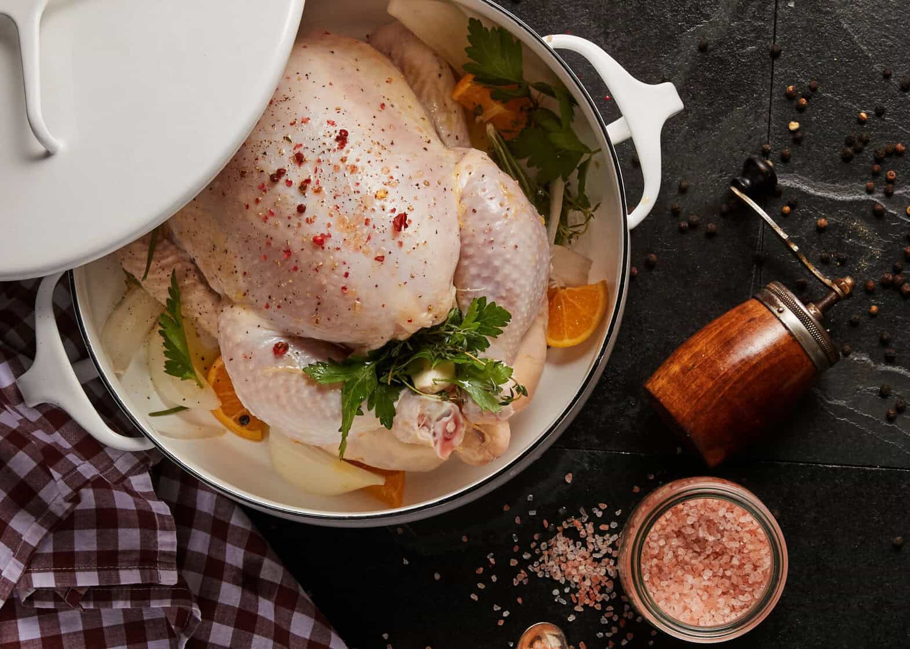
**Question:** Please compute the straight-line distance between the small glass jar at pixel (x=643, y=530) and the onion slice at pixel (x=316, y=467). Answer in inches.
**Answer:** roughly 6.9 inches

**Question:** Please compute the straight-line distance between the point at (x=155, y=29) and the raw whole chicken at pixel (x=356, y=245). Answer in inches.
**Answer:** roughly 5.0 inches

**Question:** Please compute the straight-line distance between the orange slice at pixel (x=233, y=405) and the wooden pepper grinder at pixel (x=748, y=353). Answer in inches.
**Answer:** roughly 10.5 inches

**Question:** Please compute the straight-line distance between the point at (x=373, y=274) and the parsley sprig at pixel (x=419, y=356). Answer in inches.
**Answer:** roughly 1.9 inches

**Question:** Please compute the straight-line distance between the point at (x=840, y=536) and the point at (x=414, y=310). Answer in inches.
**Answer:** roughly 11.2 inches

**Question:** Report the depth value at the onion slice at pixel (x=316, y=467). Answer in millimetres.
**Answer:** roughly 640 millimetres

